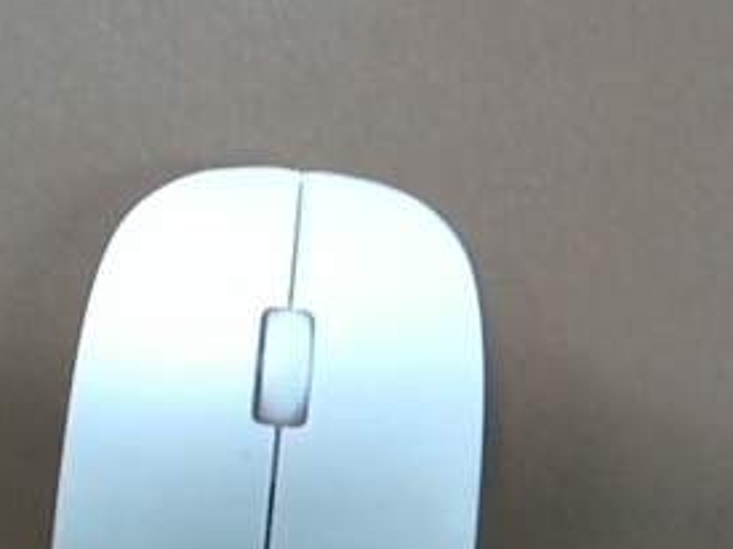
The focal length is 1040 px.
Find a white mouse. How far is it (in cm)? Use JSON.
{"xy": [267, 537], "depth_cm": 14.2}
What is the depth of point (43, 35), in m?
0.16
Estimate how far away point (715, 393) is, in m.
0.17
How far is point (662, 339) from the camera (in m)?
0.16
